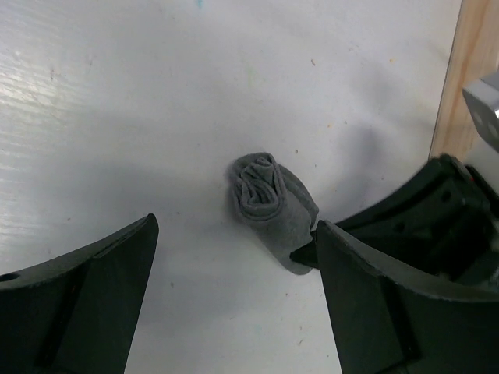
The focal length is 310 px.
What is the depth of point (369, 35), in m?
0.285
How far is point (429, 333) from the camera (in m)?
0.056
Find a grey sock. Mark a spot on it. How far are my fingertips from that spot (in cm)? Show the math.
Where the fingertips would meet: at (236, 225), depth ≈ 14.9 cm
Grey sock: at (273, 200), depth ≈ 21.5 cm
Forward = object depth - fingertip depth = 21.5 - 14.9 = 6.6 cm
Right of the fingertips ≈ 2.3 cm
Down from the fingertips ≈ -1.0 cm
Straight-line distance = √(forward² + right² + down²) = √(6.6² + 2.3² + (-1.0)²) = 7.1 cm
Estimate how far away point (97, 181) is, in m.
0.180
